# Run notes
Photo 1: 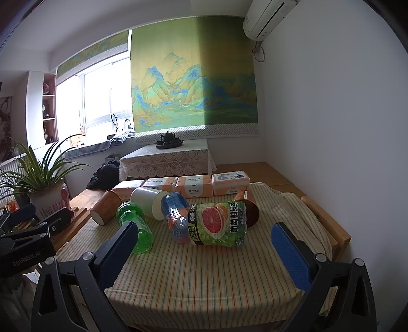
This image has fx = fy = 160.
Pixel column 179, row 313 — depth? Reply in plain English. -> Measured from the camera, pixel column 179, row 313 is 14.9 cm away.
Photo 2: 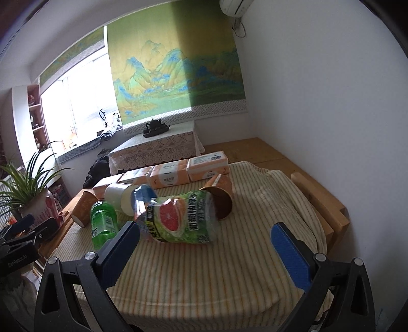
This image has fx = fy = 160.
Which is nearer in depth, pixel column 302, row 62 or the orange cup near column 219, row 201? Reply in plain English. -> Between pixel column 302, row 62 and the orange cup near column 219, row 201, the one that comes first in depth is the orange cup near column 219, row 201.
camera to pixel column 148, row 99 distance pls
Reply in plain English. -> Relative to the camera, pixel column 148, row 99 sits at a depth of 155.9 cm.
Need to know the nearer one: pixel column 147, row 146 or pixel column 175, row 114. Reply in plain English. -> Of pixel column 147, row 146 and pixel column 175, row 114, the one in front from the camera's view is pixel column 147, row 146.
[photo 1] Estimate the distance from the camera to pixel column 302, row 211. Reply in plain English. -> The scene depth at pixel column 302, row 211 is 36.8 cm.
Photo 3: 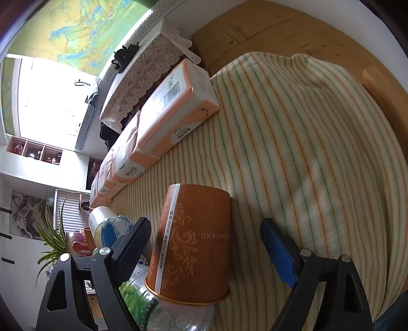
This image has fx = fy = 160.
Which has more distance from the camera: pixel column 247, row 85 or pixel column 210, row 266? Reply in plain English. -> In this photo, of pixel column 210, row 266 and pixel column 247, row 85, the more distant one is pixel column 247, row 85.
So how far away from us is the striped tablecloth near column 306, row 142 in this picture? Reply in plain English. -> From the look of it, the striped tablecloth near column 306, row 142 is 10.1 cm from the camera.
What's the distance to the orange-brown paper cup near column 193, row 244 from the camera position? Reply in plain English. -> The scene depth at the orange-brown paper cup near column 193, row 244 is 9.5 cm.
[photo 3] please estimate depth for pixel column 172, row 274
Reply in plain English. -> Measured from the camera, pixel column 172, row 274 is 8.7 cm away.
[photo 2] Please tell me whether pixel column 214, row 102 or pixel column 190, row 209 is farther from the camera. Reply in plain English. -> Of pixel column 214, row 102 and pixel column 190, row 209, the one sitting further away is pixel column 214, row 102.
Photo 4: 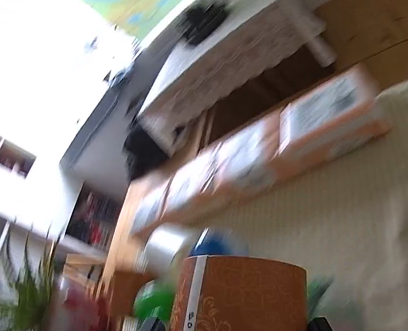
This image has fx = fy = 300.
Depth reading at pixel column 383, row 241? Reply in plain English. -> From where the picture was taken, pixel column 383, row 241 is about 22.3 cm away.
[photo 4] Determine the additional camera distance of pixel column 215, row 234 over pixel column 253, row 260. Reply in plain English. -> The offset in depth of pixel column 215, row 234 relative to pixel column 253, row 260 is 22.0 cm.
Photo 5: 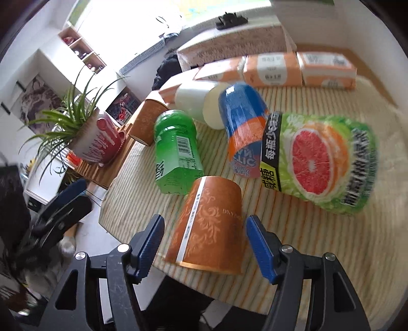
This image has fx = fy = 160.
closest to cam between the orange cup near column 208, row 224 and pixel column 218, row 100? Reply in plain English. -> Of the orange cup near column 208, row 224 and pixel column 218, row 100, nearest the camera position is the orange cup near column 208, row 224.
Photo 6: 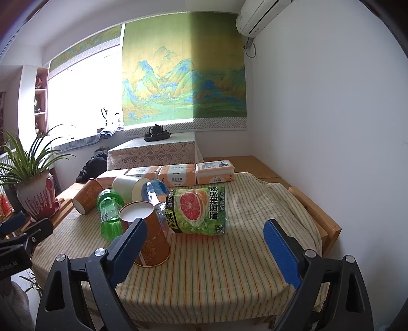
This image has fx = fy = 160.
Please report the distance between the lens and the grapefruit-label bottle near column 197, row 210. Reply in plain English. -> Measured from the camera, the grapefruit-label bottle near column 197, row 210 is 23.9 cm away.
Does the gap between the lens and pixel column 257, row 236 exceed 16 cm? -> Yes
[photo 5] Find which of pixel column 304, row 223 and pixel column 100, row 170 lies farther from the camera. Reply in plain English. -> Seen from the camera, of pixel column 304, row 223 and pixel column 100, row 170 the further one is pixel column 100, row 170.
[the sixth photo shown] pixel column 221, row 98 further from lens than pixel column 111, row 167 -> Yes
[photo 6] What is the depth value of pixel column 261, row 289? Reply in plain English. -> The distance between the lens and pixel column 261, row 289 is 16.2 cm.
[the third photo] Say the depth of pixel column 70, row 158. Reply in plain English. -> The camera is separated from pixel column 70, row 158 by 194.8 cm.
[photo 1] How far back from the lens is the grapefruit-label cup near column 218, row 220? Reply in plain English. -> The range from the camera to the grapefruit-label cup near column 218, row 220 is 25.3 cm.
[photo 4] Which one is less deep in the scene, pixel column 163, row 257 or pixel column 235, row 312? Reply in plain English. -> Out of pixel column 163, row 257 and pixel column 235, row 312, closest to the camera is pixel column 235, row 312.
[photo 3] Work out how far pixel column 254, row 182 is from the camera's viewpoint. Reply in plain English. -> Along the camera's viewing axis, pixel column 254, row 182 is 12.6 cm out.
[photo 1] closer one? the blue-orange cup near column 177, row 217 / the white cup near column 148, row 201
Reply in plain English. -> Between the blue-orange cup near column 177, row 217 and the white cup near column 148, row 201, the lens is nearest to the blue-orange cup.
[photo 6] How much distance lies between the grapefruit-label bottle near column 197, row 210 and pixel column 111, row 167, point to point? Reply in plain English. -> The 3D distance between the grapefruit-label bottle near column 197, row 210 and pixel column 111, row 167 comes to 118.0 cm.
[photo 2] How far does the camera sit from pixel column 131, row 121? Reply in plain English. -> The camera's distance to pixel column 131, row 121 comes out to 166.0 cm.
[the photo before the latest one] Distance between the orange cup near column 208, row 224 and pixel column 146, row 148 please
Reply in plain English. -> The actual distance between the orange cup near column 208, row 224 and pixel column 146, row 148 is close to 26.3 cm.
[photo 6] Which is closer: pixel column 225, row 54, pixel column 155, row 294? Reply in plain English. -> Comparing how far pixel column 225, row 54 and pixel column 155, row 294 are from the camera, the nearer is pixel column 155, row 294.
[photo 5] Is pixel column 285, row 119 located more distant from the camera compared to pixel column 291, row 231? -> No
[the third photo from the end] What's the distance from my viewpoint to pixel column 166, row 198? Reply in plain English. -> The depth of pixel column 166, row 198 is 49.9 cm.
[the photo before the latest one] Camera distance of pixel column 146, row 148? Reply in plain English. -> The distance from the camera to pixel column 146, row 148 is 32.7 cm.
